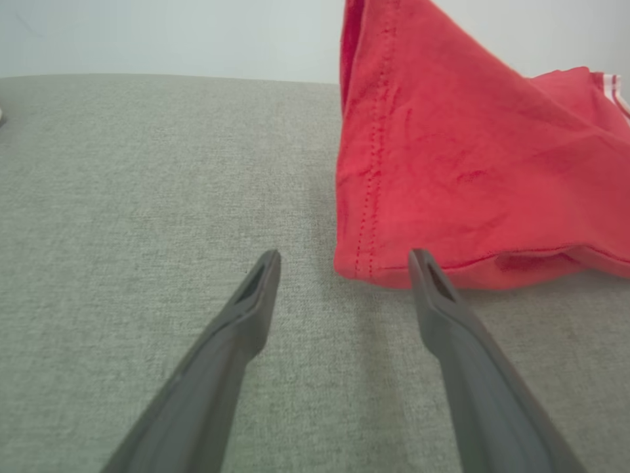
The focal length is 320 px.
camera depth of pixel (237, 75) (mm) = 522
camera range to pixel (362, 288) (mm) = 150
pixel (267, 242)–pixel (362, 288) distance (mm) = 55
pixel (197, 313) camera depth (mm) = 139
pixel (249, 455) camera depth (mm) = 107
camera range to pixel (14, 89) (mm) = 295
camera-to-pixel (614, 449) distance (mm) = 110
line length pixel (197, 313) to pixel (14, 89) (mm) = 317
